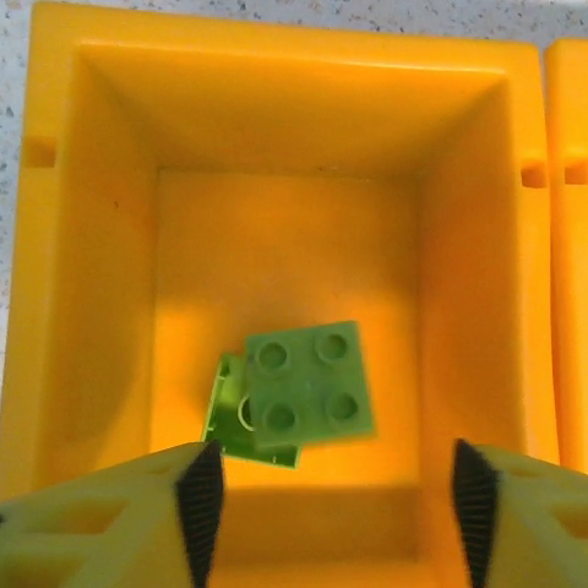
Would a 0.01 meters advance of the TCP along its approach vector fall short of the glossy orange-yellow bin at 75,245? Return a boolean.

true

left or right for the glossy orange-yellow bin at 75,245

left

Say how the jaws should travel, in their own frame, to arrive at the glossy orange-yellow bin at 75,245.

left: 0.059 meters, up: 0.034 meters and forward: 0.031 meters

